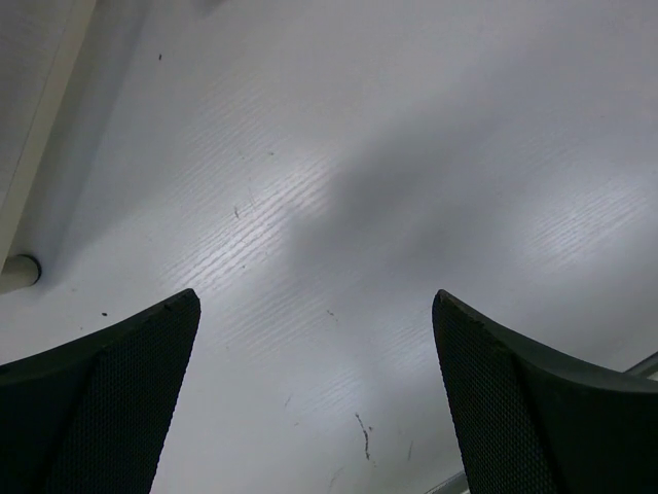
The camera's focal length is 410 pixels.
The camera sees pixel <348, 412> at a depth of 311 millimeters.
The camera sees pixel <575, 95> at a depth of 274 millimeters.
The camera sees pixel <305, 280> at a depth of 298 millimeters.
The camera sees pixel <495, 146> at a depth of 281 millimeters.
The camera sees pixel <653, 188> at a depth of 282 millimeters.
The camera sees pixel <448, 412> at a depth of 309 millimeters.
